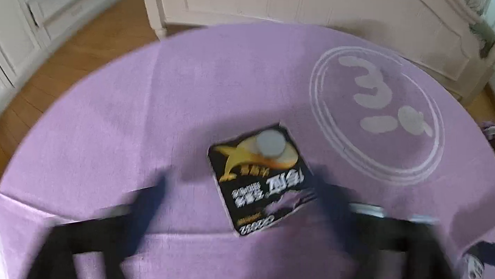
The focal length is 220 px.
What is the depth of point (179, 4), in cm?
95.0
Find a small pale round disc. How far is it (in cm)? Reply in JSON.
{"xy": [271, 145], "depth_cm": 13.8}
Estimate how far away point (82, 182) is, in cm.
11.4
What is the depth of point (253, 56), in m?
0.19
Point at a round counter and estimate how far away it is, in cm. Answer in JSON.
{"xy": [140, 124], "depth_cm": 14.4}
